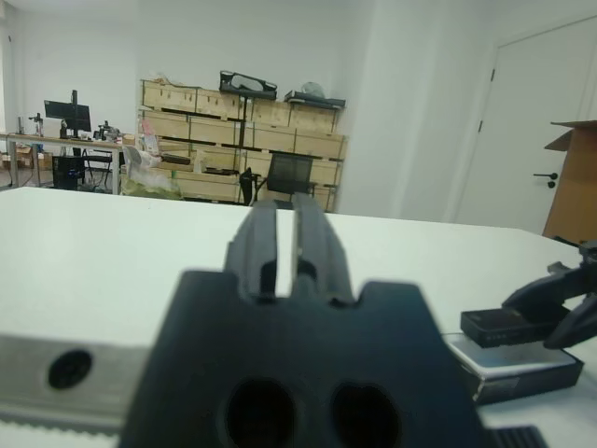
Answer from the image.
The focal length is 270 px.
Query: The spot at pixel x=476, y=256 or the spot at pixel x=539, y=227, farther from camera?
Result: The spot at pixel x=539, y=227.
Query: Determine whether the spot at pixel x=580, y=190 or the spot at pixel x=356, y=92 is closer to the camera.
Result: The spot at pixel x=580, y=190.
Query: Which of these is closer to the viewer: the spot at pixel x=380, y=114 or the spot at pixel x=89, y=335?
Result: The spot at pixel x=89, y=335.
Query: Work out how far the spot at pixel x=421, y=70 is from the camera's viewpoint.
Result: About 2.91 meters.
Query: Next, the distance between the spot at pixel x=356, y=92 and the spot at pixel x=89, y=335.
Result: About 3.28 meters.
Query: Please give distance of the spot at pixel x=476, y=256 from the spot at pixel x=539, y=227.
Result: About 2.37 meters.
